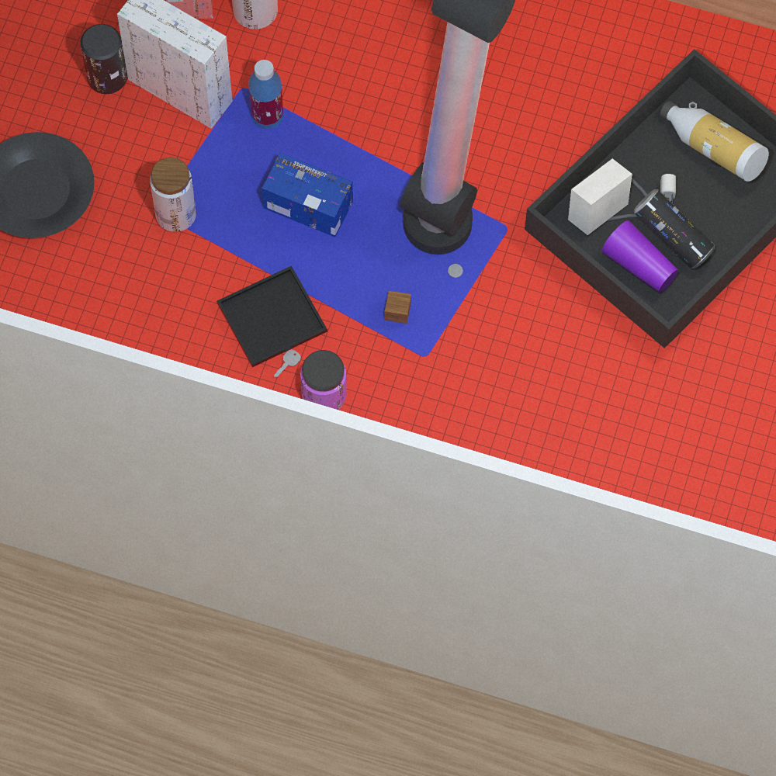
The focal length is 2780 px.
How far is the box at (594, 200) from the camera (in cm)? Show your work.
True span ≈ 12.2 cm
Edges: (569, 220), (630, 173)
Span in the image = √((630 − 569)² + (220 − 173)²) = 77 px
Depth = focal length × true span / span in the image = 2780 × 12.2 / 77 = 440.5 cm
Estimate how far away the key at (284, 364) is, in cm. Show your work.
True span ≈ 5.1 cm
Edges: (274, 375), (296, 353)
Span in the image = √((296 − 274)² + (375 − 353)²) = 31 px
Depth = focal length × true span / span in the image = 2780 × 5.1 / 31 = 457.4 cm
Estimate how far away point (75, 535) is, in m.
4.761
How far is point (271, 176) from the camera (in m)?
4.400
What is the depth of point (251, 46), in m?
4.575
